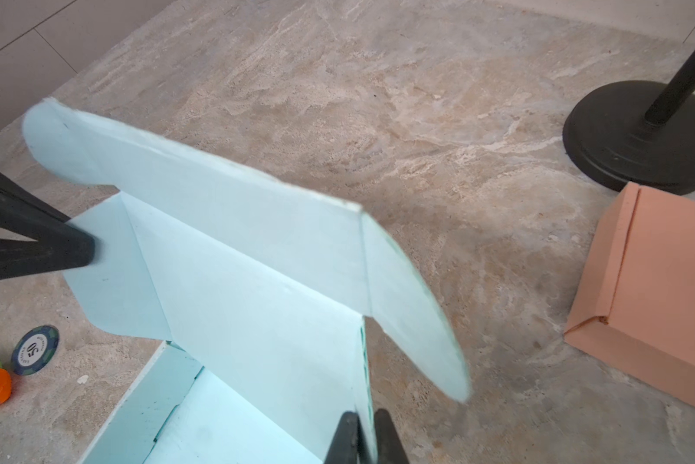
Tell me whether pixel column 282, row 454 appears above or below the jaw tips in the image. below
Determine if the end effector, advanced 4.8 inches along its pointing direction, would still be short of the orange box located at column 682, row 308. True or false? false
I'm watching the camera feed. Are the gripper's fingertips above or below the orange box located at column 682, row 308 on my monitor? below
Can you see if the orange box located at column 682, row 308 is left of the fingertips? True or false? false
